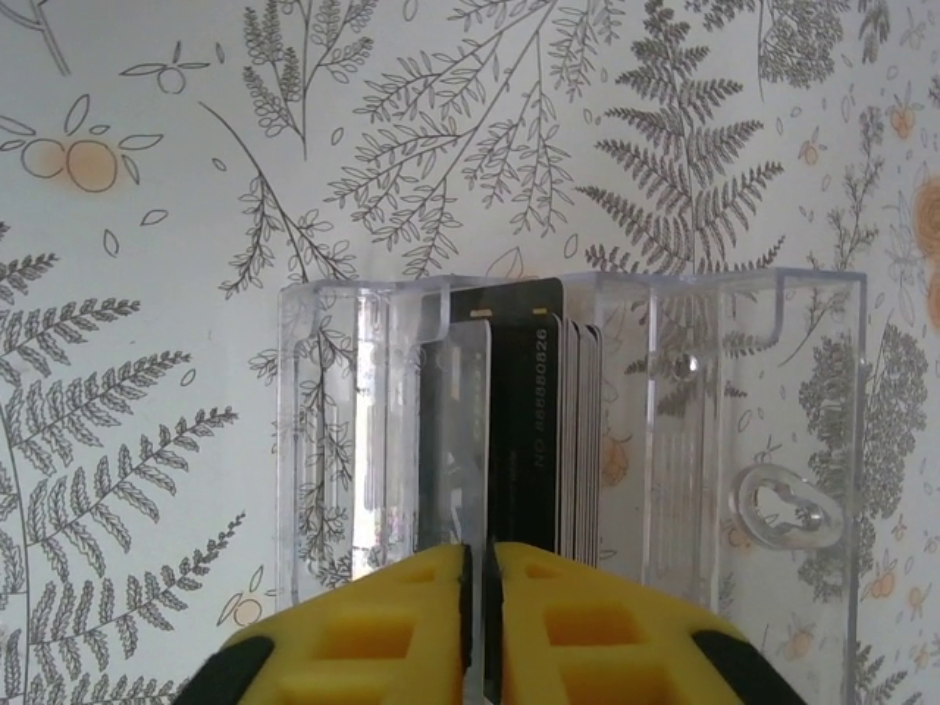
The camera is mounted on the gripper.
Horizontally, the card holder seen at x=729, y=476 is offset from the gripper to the right.
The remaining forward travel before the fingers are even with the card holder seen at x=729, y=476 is 116 mm.
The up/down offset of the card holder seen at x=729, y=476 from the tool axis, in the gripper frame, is 71 mm down.
